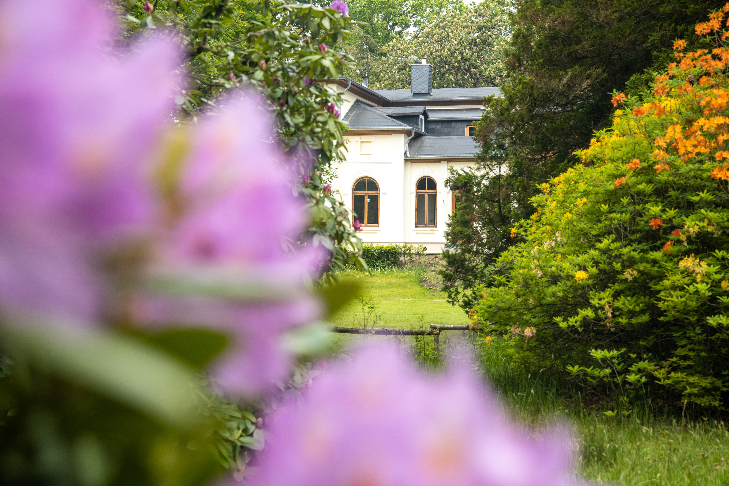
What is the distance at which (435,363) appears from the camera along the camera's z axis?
6.30 m

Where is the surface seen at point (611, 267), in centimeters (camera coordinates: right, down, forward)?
(221, 22, 521)

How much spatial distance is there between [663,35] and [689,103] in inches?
127

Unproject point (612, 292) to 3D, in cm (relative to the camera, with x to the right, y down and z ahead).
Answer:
(205, 41, 482)

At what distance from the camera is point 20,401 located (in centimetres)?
20

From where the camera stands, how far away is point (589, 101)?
899cm

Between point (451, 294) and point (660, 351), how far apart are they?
424 cm

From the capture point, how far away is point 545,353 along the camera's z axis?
5.62 meters

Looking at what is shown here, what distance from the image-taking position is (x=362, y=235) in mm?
23344

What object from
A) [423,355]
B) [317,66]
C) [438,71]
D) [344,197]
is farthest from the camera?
[438,71]

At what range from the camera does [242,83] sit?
2273mm

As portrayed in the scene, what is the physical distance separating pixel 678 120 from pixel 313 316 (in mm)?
5682

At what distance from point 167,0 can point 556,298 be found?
6.13 meters

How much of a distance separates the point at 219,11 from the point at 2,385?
2.69m

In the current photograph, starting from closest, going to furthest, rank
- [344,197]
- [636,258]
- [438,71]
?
[636,258]
[344,197]
[438,71]

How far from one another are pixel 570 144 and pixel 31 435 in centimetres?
950

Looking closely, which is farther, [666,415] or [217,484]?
[666,415]

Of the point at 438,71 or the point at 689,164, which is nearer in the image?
the point at 689,164

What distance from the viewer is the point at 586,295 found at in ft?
17.2

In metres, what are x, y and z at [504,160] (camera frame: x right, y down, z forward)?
(2.27, -1.33, 9.45)

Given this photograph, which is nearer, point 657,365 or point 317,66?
point 317,66

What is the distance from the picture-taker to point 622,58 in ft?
27.9

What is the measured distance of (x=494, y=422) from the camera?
0.22 m
